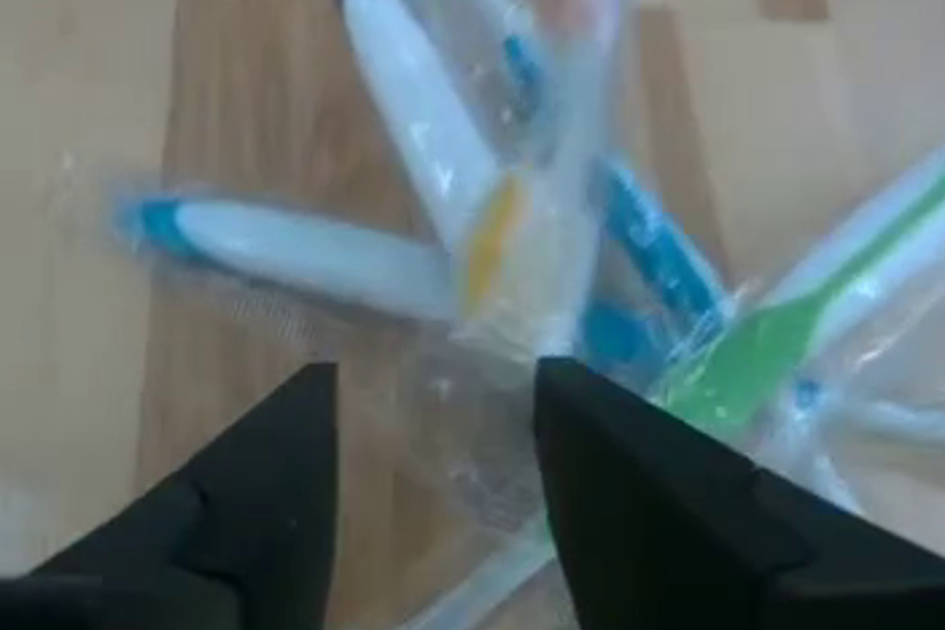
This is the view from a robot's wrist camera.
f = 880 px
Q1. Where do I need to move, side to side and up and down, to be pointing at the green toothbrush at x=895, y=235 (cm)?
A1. 8.1 to the right, 0.4 up

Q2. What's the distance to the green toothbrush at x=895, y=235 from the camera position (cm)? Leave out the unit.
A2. 15.0

